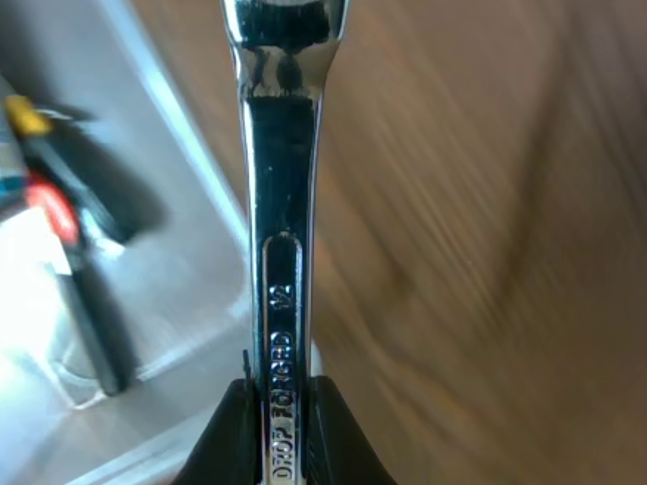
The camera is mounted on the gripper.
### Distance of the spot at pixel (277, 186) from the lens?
Approximately 7.4 centimeters.

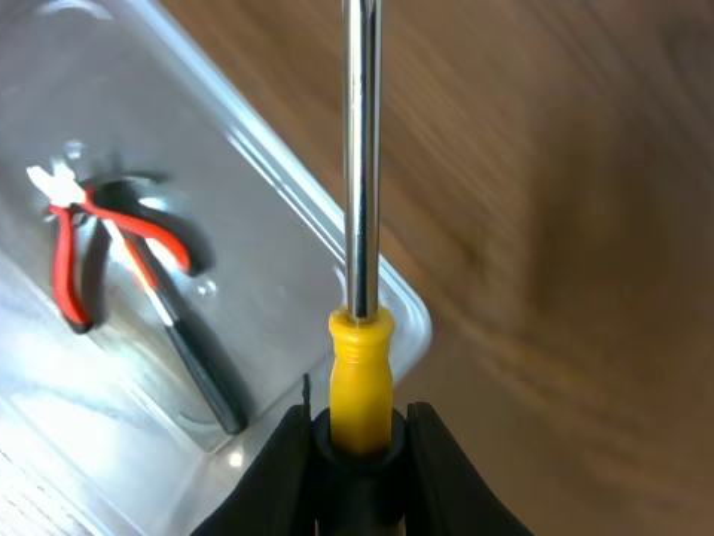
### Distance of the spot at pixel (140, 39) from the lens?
Approximately 30.5 centimeters.

